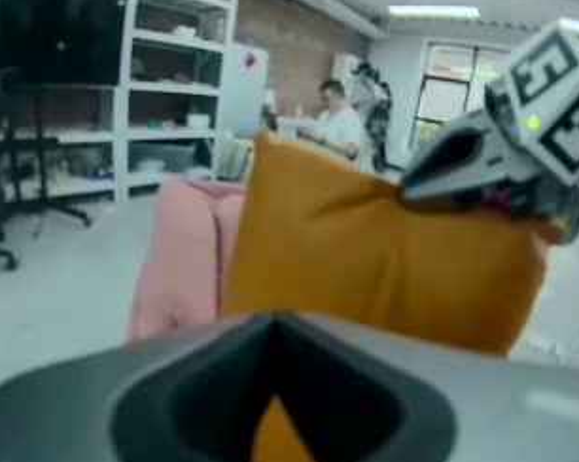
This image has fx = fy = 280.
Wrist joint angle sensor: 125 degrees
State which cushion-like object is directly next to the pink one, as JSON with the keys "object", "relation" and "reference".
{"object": "orange-brown cushion", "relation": "next to", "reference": "pink cushion"}
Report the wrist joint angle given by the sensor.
The wrist joint angle is 125 degrees.
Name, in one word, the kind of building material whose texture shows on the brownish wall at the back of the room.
Brick
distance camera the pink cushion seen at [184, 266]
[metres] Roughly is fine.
0.5
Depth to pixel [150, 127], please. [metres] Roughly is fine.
2.3
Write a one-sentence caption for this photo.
A robotic gripper holds a cushion by its corner in a workshop-like room with shelves and people in the background.
